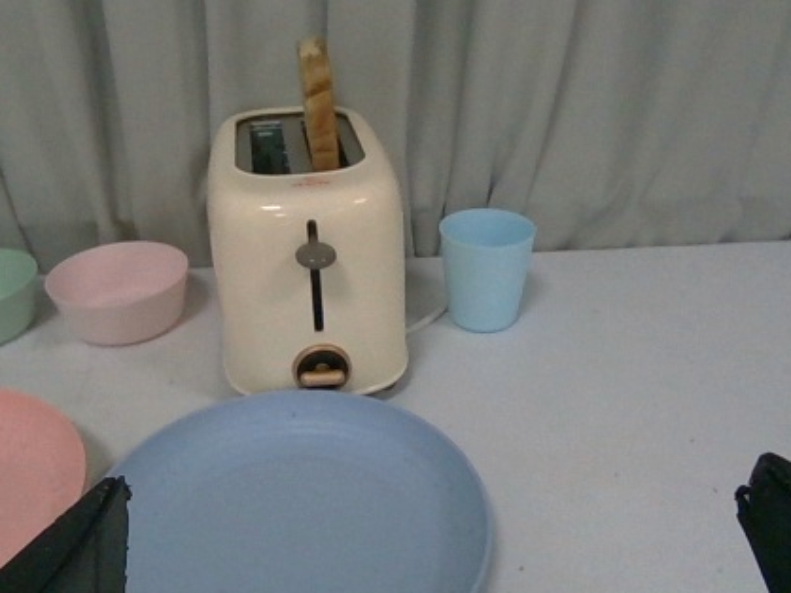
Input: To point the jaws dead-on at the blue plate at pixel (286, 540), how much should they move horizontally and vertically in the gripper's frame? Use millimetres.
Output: 43 millimetres to the left, 264 millimetres down
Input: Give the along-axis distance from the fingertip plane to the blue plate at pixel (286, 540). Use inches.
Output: 9.3 inches
